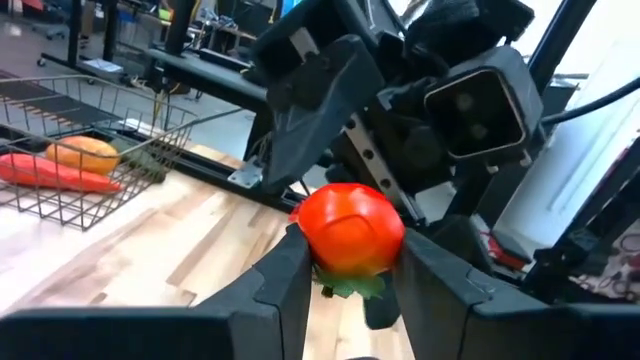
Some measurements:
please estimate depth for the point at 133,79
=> 151.3 inches.
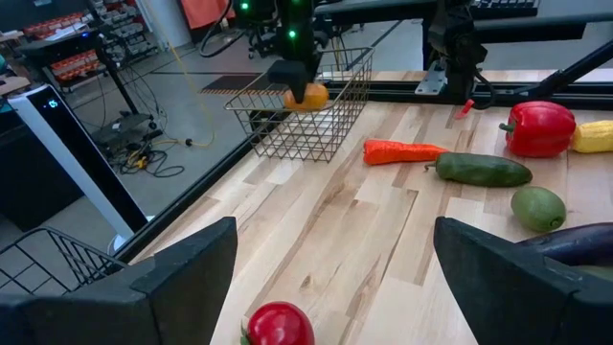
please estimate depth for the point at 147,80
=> 177.8 inches.
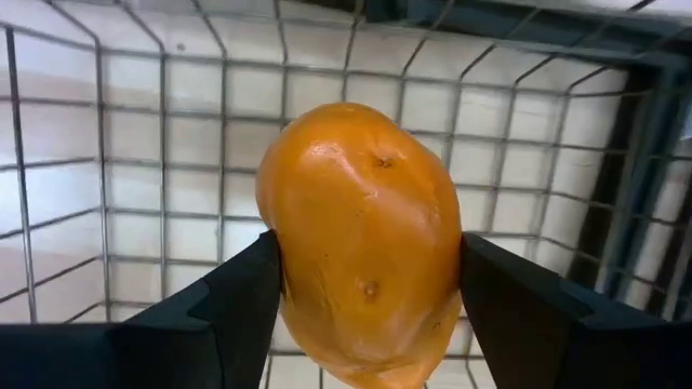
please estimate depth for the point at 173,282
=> 7.3 inches.
